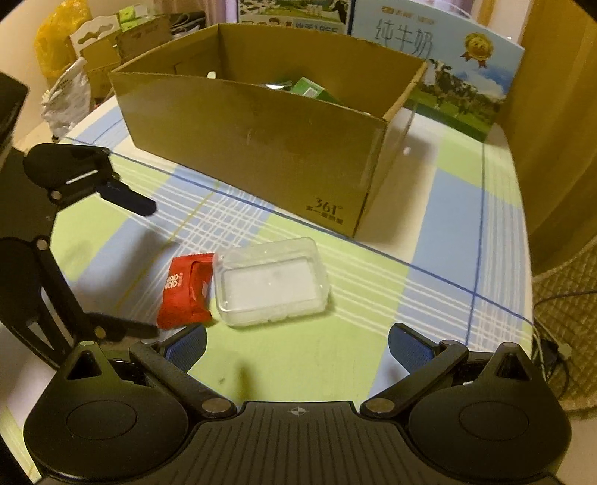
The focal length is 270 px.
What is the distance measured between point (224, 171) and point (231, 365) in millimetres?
193

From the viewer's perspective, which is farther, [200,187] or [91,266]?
[200,187]

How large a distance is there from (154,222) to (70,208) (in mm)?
150

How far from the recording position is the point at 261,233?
0.863 feet

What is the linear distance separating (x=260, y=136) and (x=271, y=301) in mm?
135

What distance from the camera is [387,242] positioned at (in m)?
0.262

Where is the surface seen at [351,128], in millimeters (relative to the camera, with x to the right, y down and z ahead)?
(35, -84, 167)

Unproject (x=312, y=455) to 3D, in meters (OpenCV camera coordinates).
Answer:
(0.003, 0.037, 0.042)

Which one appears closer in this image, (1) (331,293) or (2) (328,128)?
(2) (328,128)

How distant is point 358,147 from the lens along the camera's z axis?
17.6 cm

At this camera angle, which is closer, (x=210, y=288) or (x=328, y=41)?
(x=210, y=288)

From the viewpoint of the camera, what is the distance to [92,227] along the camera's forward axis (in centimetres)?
26.0

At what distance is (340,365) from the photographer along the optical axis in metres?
0.202

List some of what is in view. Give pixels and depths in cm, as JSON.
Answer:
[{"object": "case", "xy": [272, 283], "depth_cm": 23.6}, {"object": "packet", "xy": [186, 289], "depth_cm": 20.7}, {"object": "box", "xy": [261, 149], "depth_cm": 22.6}]

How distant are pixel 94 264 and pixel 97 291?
0.033 m

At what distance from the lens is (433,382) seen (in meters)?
0.065

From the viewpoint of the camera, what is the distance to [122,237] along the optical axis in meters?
0.255

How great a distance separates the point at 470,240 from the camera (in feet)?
0.882
